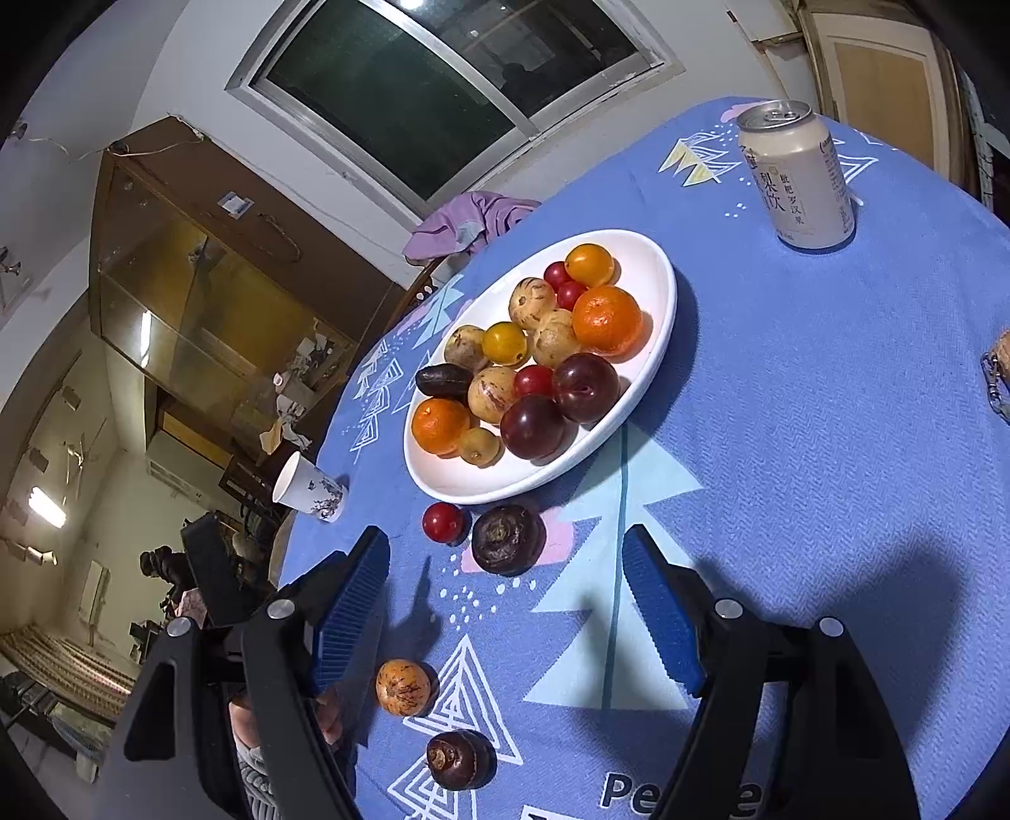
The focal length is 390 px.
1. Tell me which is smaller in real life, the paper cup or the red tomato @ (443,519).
the red tomato
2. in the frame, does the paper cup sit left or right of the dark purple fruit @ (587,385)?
left
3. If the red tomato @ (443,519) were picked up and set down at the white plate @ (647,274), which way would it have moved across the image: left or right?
right
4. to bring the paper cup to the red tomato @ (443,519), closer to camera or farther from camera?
closer
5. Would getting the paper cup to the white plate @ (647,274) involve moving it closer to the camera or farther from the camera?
closer
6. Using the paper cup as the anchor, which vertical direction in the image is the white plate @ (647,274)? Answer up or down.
up
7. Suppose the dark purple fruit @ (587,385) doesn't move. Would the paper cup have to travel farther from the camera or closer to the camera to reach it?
closer
